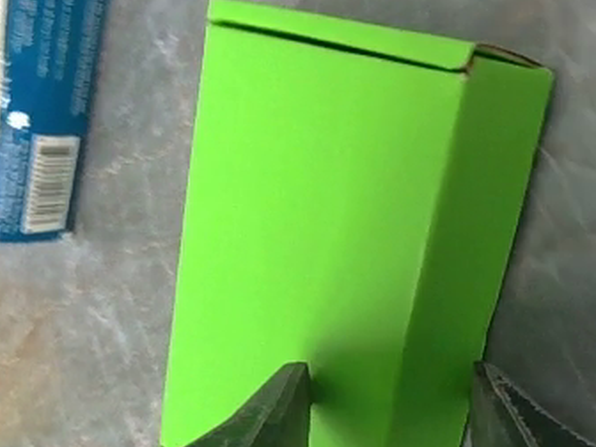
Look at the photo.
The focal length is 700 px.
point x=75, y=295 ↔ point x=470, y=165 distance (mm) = 215
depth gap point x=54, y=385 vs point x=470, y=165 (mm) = 193
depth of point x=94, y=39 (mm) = 266
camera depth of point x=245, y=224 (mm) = 168
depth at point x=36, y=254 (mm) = 326
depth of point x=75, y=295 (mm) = 299
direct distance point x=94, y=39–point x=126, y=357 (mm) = 115
